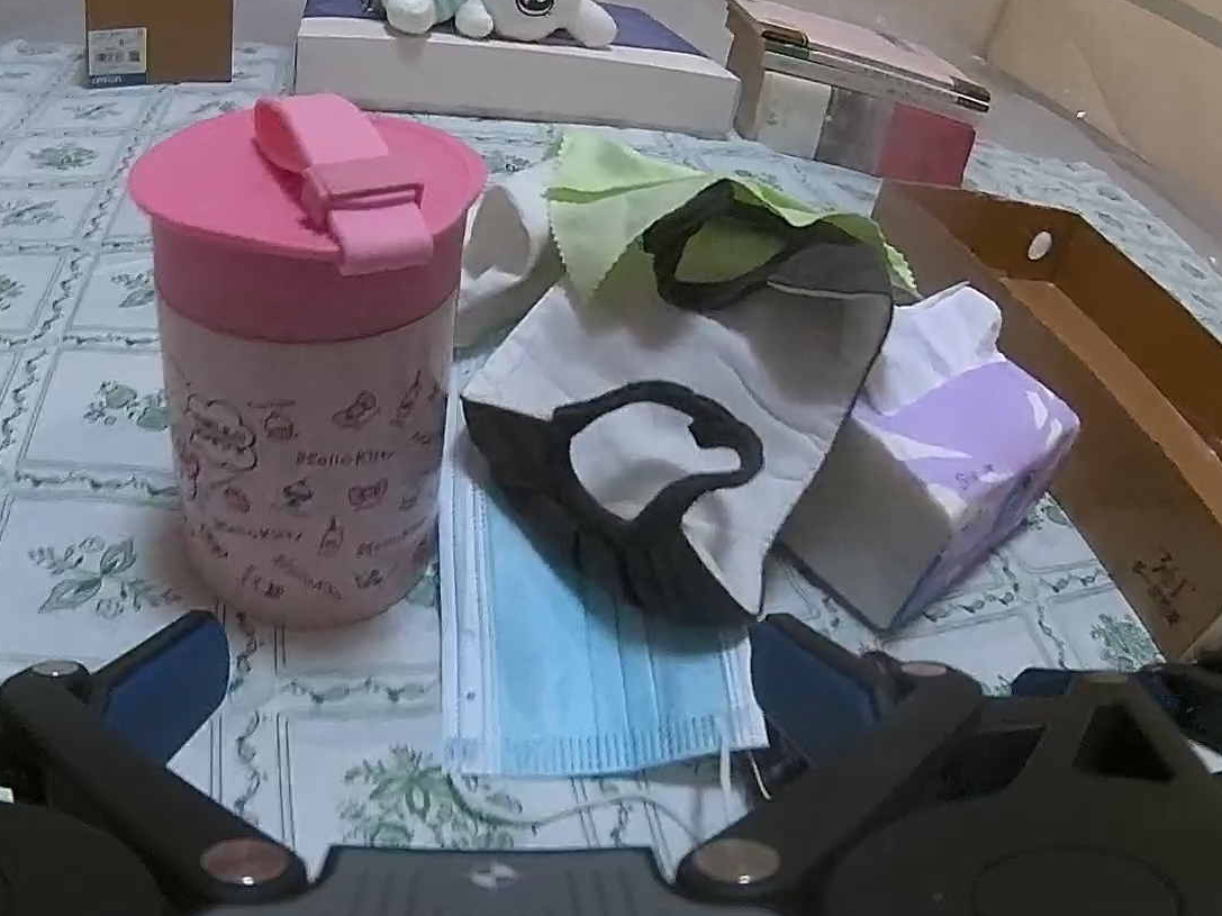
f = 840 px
(1) With the gripper opened to 13 centimeters, will the pink cup located at x=304, y=220 fit between the fingers? True or false?
Solution: True.
(2) Find the real distance, not the image one, between the green cloth located at x=611, y=190 and the blue surgical mask located at x=560, y=677. Answer in centimeters.
Solution: 17.2
